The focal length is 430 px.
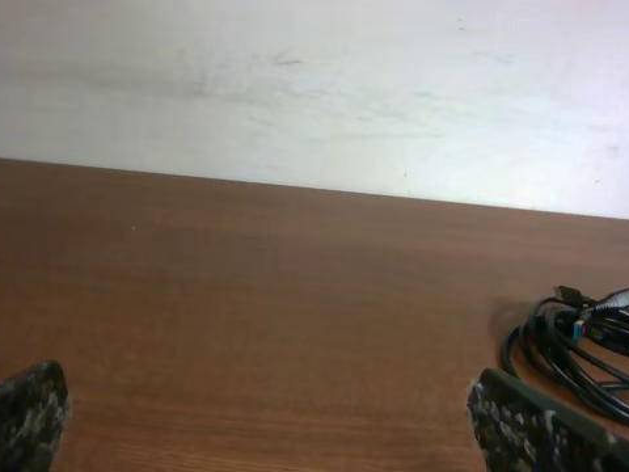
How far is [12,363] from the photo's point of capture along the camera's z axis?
0.295 meters

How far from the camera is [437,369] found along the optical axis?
34.6 cm

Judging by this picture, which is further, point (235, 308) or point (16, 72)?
point (16, 72)

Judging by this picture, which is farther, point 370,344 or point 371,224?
point 371,224

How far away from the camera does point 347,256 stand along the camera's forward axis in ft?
1.572

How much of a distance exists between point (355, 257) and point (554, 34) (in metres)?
0.367

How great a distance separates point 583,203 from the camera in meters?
0.643

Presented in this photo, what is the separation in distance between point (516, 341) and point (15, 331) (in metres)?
0.424

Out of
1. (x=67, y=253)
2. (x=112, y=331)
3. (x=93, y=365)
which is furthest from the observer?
(x=67, y=253)

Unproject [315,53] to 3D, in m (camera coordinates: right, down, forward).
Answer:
(0.000, -0.234, 0.547)

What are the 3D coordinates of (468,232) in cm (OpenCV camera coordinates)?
(19.6, -0.4, 56.2)

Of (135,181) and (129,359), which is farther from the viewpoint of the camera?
(135,181)

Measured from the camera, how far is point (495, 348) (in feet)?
1.234

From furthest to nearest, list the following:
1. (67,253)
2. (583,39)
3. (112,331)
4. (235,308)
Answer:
(583,39)
(67,253)
(235,308)
(112,331)

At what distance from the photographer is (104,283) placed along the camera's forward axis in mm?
388

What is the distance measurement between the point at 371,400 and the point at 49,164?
58.5 centimetres

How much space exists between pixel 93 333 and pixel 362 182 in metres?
0.422

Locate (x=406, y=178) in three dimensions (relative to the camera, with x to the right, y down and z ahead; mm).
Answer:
(132, -82, 629)

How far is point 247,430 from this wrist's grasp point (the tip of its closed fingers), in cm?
20.8

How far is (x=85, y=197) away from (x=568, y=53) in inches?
24.99

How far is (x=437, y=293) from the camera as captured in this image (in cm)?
43.8

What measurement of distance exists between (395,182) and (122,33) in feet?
1.391

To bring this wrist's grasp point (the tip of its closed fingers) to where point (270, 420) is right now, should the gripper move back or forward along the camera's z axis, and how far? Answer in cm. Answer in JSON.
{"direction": "forward", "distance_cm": 19.1}

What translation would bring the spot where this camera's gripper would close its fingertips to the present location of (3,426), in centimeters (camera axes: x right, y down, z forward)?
(-4.4, -0.2, -2.7)

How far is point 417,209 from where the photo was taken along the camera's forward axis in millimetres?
606

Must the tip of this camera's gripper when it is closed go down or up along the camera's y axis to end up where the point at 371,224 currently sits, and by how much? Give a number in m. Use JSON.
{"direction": "up", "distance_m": 0.048}

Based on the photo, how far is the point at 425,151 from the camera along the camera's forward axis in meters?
0.609
